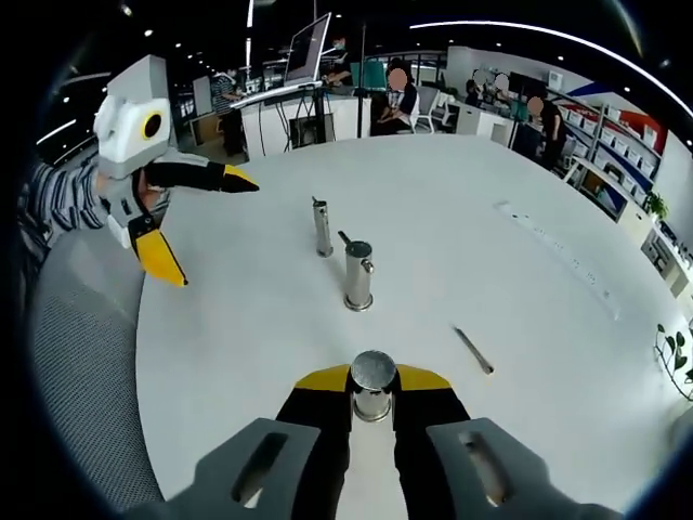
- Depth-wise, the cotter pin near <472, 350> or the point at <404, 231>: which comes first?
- The cotter pin near <472, 350>
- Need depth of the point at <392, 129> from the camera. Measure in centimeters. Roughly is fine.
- 209 cm
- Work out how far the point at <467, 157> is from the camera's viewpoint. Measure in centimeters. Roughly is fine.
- 54 cm
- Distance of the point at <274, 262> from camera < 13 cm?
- No
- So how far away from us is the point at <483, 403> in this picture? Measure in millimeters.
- 139 mm
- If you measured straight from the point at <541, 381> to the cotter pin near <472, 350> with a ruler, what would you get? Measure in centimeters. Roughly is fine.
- 9 cm
